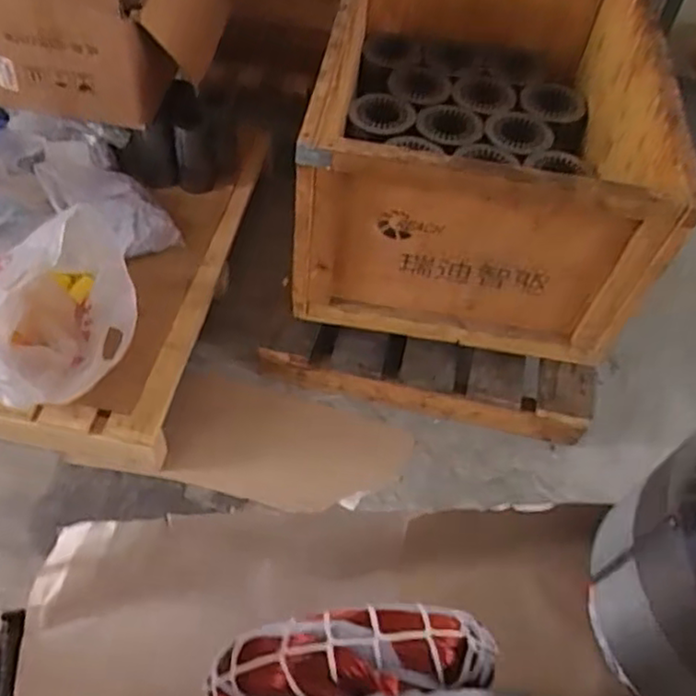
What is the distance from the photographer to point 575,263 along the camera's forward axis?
116.6cm

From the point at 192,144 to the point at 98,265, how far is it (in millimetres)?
466

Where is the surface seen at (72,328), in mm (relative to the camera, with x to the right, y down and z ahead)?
(-531, -38, 1297)

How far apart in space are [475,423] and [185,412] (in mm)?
645

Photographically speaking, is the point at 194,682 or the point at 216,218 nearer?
the point at 194,682

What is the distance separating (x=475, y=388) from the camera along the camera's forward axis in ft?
4.669

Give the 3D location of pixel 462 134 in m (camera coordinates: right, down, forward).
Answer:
(0.258, -0.481, 1.524)

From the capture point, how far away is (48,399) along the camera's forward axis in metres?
1.173

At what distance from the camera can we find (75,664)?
38.6 cm

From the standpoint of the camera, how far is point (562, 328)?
1.278m

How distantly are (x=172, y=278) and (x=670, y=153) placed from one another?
1033mm

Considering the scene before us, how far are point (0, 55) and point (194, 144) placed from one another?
1.475 ft

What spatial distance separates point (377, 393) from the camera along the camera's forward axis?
4.823ft

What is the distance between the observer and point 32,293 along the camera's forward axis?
1294 mm

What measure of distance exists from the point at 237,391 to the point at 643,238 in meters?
0.900

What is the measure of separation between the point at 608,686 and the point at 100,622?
301 millimetres

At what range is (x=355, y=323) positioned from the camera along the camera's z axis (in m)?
1.357

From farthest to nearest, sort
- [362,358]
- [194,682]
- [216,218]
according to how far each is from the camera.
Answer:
1. [216,218]
2. [362,358]
3. [194,682]

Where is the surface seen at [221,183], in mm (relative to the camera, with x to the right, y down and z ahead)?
(-312, -405, 1654)

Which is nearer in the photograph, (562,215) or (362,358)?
(562,215)

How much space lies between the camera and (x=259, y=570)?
0.415 meters

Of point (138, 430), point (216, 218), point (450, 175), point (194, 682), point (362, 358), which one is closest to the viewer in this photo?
point (194, 682)
